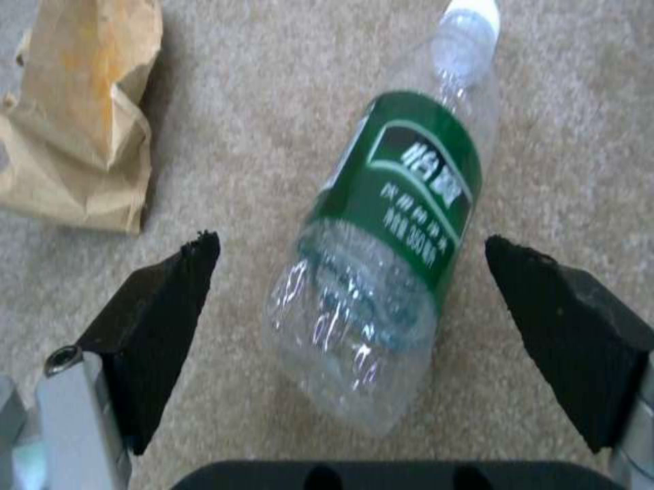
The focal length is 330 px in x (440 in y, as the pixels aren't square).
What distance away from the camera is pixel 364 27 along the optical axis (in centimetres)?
24.6

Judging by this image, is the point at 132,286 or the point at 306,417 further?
the point at 306,417

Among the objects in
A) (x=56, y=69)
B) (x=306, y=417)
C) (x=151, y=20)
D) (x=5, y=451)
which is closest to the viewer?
(x=5, y=451)

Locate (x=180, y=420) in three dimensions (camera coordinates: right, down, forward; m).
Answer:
(-0.078, 0.069, 0.172)

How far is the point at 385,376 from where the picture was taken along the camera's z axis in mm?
115

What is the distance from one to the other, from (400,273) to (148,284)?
0.241 feet

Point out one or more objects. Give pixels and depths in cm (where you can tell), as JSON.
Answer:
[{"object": "tan paper wad", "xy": [81, 122], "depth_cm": 19.0}, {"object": "clear bottle", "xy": [382, 265]}]

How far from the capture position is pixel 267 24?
0.272 m

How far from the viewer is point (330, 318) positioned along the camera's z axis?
111 mm

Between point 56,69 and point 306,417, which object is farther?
point 56,69

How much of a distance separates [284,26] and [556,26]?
0.624 feet

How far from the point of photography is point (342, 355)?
0.113 metres

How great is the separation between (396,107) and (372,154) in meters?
0.020

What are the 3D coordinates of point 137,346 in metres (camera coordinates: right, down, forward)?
(-0.044, 0.018, 0.076)

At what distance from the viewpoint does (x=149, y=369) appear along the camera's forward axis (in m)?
0.081

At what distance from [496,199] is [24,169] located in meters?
0.258

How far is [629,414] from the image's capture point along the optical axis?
7.2 cm

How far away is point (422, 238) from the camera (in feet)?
0.355
